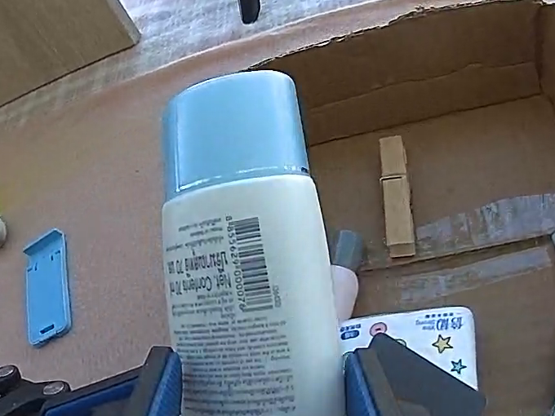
I'm curious how wide the light blue cap near (233, 127) is.
Approximately 3.9 cm.
How distant is the cardboard box near (513, 120) from the light blue cap near (233, 127)?
Just about 17.2 cm.
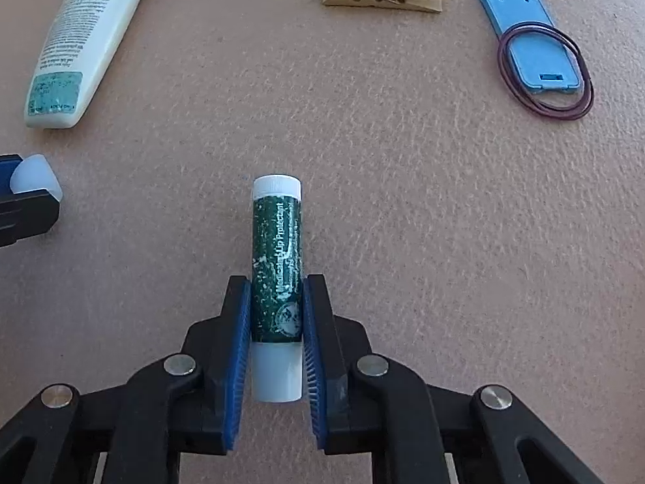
I'm curious how wide the green lip balm tube near (274, 351) is.
Approximately 1.5 cm.
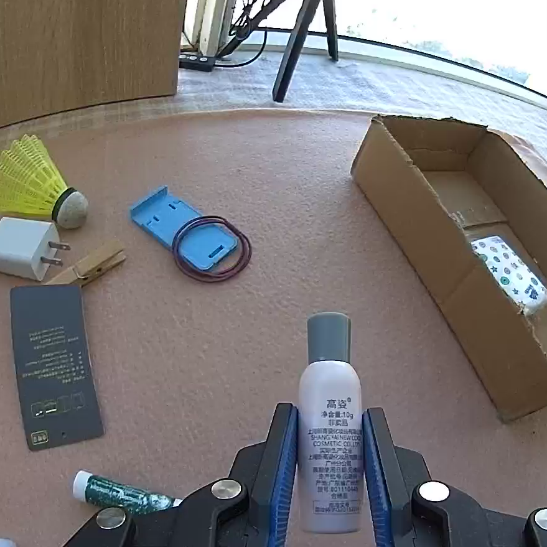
I'm curious how wide the grey cap near (328, 330) is.
Approximately 1.4 cm.
